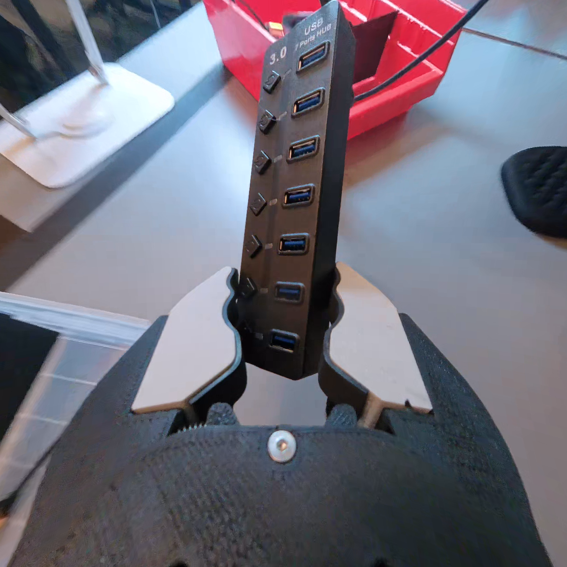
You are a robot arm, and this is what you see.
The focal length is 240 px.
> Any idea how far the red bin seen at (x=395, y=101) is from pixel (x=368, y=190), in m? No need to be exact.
0.11 metres
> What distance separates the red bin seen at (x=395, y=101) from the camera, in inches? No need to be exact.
12 inches
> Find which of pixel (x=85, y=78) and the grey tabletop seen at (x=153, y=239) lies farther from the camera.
pixel (x=85, y=78)
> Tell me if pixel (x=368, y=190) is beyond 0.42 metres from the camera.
no
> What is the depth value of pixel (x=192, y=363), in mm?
72 millimetres
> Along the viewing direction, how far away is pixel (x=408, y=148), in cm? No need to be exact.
33 centimetres
